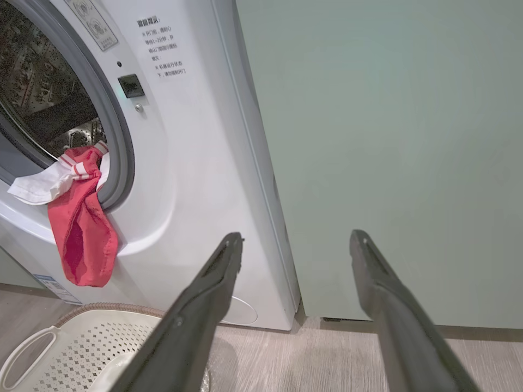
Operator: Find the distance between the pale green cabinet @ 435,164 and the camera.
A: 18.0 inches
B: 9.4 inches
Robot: B
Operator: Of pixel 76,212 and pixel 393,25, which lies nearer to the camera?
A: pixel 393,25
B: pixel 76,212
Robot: A
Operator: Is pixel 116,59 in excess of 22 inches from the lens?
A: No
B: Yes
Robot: A
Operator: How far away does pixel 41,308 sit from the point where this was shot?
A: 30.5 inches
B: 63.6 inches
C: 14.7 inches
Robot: A
